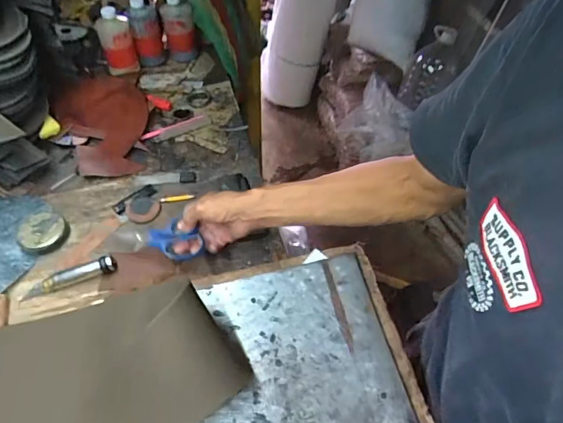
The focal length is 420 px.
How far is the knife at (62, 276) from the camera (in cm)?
66.5
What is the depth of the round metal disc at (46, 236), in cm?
71.2
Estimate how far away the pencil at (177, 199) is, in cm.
77.0
